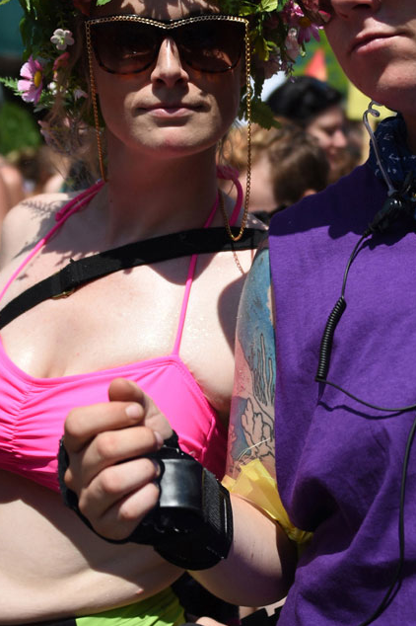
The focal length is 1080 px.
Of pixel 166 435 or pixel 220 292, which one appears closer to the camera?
pixel 166 435

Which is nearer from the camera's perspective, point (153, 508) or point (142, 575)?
point (153, 508)

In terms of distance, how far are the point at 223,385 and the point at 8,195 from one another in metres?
4.45

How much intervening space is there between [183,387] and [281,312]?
0.43 meters

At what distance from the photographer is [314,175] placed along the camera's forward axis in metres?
4.75

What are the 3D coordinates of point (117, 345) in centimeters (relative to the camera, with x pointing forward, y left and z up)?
(212, 18, -6)

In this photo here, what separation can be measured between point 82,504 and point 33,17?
1.30m

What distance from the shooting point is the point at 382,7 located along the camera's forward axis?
1.54 m

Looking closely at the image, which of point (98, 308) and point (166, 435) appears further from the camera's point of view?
point (98, 308)

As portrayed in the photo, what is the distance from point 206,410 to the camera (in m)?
2.05

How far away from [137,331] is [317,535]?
664mm

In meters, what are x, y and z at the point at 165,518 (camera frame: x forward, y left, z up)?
(1.50, 0.06, -0.28)

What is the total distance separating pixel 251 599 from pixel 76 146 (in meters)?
1.25

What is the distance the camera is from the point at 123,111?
7.21 feet

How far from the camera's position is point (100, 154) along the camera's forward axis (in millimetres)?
2382

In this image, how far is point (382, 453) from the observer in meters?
1.46

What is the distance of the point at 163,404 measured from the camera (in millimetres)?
2002

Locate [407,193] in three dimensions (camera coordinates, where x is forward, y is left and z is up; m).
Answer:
(1.58, -0.30, 0.18)

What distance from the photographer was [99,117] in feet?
7.77

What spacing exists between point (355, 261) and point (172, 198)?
750mm

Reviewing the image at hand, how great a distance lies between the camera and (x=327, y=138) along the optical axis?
6234 millimetres
